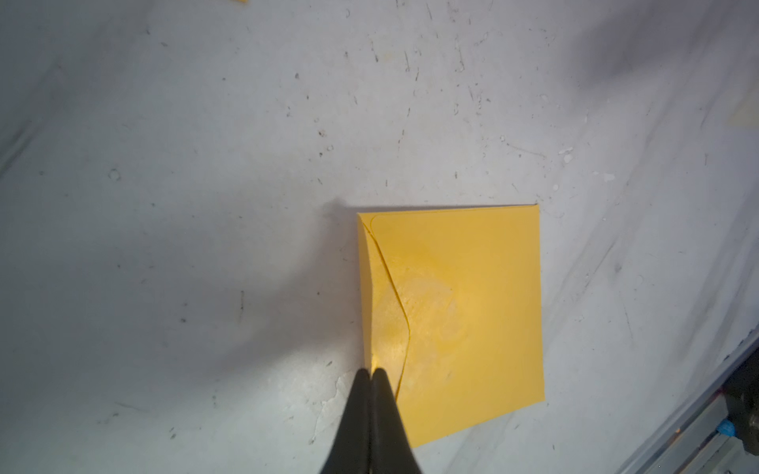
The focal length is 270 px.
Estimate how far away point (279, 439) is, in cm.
12.5
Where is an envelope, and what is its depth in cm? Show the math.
Location: (472, 307)
Edge pixels: (448, 209), (457, 431)
Size in the image = √((457 − 448)² + (431 − 209)²) = 222 px
Physical size ≈ 11.3 cm
Distance from the camera = focal length × physical size ÷ size in the image = 270 × 11.3 ÷ 222 = 13.7 cm
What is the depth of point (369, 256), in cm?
12.4
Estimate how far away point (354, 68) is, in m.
0.122
